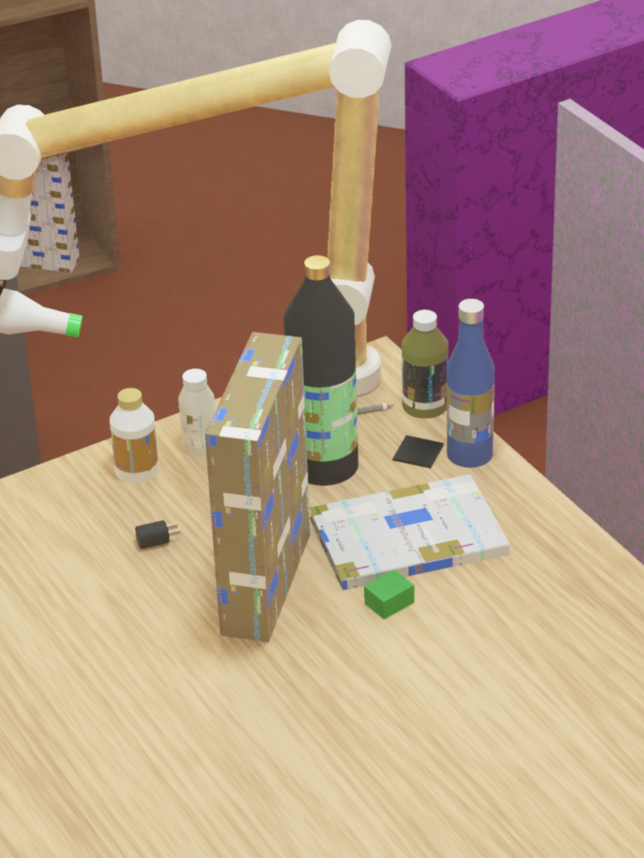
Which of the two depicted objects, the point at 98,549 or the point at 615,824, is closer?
the point at 615,824

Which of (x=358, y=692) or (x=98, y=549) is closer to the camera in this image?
(x=358, y=692)

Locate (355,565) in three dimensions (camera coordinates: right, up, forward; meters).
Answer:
(0.041, -0.166, 2.798)

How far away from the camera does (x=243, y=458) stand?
2557 millimetres

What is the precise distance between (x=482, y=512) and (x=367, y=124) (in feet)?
1.651

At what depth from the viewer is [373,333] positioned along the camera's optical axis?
477.8 centimetres

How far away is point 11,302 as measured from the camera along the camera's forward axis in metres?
3.120

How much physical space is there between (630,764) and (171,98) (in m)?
1.005

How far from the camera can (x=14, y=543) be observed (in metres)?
2.878

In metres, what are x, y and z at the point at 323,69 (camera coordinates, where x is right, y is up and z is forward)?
(0.002, 0.441, 2.828)

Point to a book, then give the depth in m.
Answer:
(408, 531), 2.847 m

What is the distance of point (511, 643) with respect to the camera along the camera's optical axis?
8.871 ft

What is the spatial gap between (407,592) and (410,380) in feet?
1.260

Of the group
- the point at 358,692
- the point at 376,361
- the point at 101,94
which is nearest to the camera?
the point at 358,692

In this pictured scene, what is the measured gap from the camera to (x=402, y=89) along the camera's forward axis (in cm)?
538.7

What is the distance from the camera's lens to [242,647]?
8.898 feet

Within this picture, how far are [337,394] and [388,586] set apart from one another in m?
0.267

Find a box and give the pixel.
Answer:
[258,485]

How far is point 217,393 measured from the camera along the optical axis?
462.5 cm
